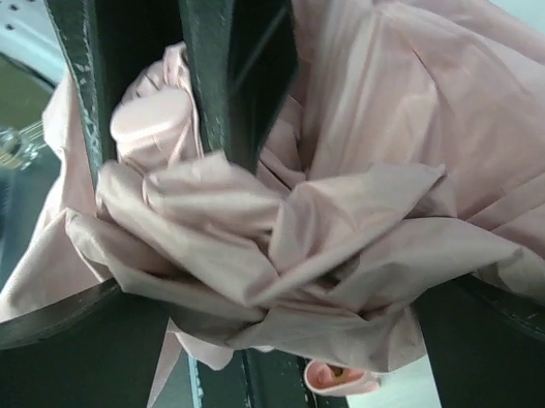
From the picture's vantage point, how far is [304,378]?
1.352 ft

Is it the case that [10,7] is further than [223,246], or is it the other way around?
[10,7]

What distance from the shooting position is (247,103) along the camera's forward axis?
0.412ft

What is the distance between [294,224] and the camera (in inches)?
4.11

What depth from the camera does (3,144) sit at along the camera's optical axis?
782 millimetres

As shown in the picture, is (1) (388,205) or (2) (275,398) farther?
(2) (275,398)

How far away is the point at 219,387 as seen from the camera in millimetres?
442

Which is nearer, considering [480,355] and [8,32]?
[480,355]

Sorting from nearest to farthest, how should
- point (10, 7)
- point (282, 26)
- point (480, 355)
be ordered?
point (480, 355), point (282, 26), point (10, 7)

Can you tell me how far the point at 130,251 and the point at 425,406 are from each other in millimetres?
360

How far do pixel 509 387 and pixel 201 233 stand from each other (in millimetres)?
80

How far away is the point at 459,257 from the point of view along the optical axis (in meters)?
0.11

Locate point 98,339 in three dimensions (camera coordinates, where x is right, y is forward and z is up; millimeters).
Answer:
(-39, 93, -31)

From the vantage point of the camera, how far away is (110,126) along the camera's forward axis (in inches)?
4.36

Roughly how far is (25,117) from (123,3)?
31.67 inches

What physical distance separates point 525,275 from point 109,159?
117 millimetres

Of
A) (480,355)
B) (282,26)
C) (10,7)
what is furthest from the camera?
(10,7)

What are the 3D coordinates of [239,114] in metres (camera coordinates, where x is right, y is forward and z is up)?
(-0.009, 0.116, 0.026)

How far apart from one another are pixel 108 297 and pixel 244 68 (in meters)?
0.07

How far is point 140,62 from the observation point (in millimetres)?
129

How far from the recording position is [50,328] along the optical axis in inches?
3.16

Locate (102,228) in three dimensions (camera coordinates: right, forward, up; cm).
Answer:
(-4.5, 10.8, -0.6)

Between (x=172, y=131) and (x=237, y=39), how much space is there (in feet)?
0.11
